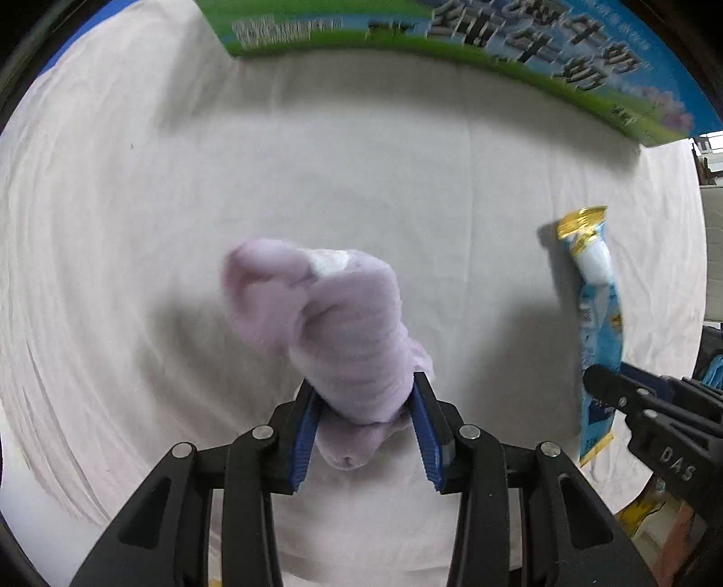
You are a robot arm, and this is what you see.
Question: When you look at this picture and think about how far things are from the camera, which would you say is nearer, the wrinkled lilac sock at (343,325) or the spot at pixel (142,435)?
Answer: The wrinkled lilac sock at (343,325) is in front.

Question: Depth of the spot at pixel (496,452) from the viewer, in meters?
Answer: The depth is 0.062 m.

Question: I'd like to know the distance between the spot at pixel (386,161) and the wrinkled lilac sock at (343,325). Give it in meters.
Answer: approx 0.070 m

Question: Work out how far the spot at pixel (142,435) is from the spot at pixel (504,311). Give it in meters.
Answer: I get 0.189 m.

Question: How far does the spot at pixel (417,97) lie from the point of view of this shot, in meters?
Answer: Estimated at 0.096 m.

Question: How far from the camera would you say the spot at pixel (402,390) is, in meters?
Answer: Close to 0.089 m.

Question: how far away is the spot at pixel (504,311) from the camera in this shot
Give it in meters.
Answer: The depth is 0.106 m.

